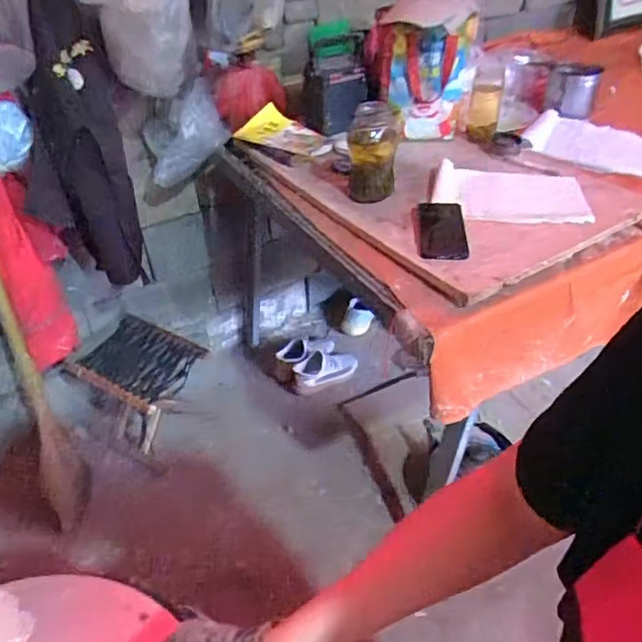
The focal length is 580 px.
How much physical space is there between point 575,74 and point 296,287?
1.04 meters

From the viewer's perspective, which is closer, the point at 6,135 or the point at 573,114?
the point at 6,135

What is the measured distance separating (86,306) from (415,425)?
3.365ft

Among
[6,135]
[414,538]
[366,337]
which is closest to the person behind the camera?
[414,538]

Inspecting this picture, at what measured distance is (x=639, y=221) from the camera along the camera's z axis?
106.3cm

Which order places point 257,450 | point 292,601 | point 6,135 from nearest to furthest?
point 6,135 → point 292,601 → point 257,450

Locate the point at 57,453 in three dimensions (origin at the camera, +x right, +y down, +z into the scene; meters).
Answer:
(-0.719, 0.361, 1.575)

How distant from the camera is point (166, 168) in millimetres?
1431

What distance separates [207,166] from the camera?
1508mm

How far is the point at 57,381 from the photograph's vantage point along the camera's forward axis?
5.934 ft

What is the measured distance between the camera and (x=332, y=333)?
205.4 centimetres

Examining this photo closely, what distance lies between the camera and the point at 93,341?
165.1 cm

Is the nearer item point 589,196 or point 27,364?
point 589,196

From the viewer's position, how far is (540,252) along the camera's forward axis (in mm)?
977

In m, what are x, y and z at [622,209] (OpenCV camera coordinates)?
(0.560, -0.207, 1.073)

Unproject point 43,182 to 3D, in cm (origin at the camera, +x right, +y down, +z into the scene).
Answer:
(-61.4, -30.6, 127.7)

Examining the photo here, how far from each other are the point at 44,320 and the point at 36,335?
45mm

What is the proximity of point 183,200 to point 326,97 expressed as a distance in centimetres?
50.4

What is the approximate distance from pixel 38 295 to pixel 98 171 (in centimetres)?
35.2

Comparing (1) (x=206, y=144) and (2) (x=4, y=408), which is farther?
(2) (x=4, y=408)

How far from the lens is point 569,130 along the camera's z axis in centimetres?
133.5

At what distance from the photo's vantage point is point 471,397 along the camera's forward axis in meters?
0.97

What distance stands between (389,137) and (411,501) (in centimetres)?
95.9
